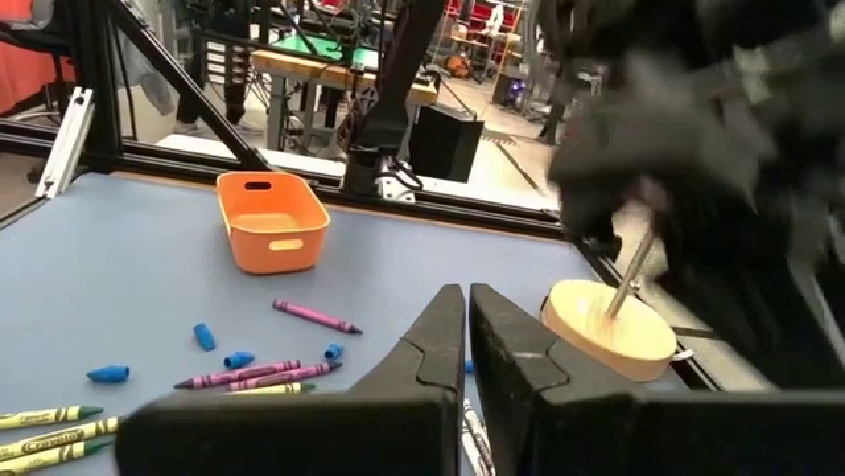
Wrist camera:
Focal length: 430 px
To bring the fingertips to the yellow crayon @ (77, 434), the gripper must move 22.9cm left, 15.5cm down and 11.0cm forward.
The fingertips would draw even with the purple-pink crayon @ (218, 378) after a forward move of 17.1cm.
Aligning the TCP with the purple-pink crayon @ (218, 378) requires a shift to the left.
In the gripper's frame, the purple-pink crayon @ (218, 378) sits relative to its pointing line, up or down, at 16.1cm down.
